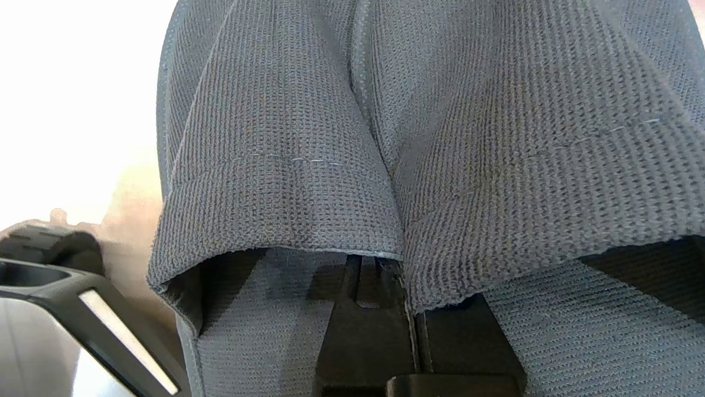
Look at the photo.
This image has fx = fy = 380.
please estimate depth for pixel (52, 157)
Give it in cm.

49.7

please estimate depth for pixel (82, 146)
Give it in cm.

49.9

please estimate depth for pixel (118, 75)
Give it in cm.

49.6

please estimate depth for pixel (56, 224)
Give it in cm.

50.3

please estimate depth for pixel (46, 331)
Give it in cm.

27.3

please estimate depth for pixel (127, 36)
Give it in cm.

49.3

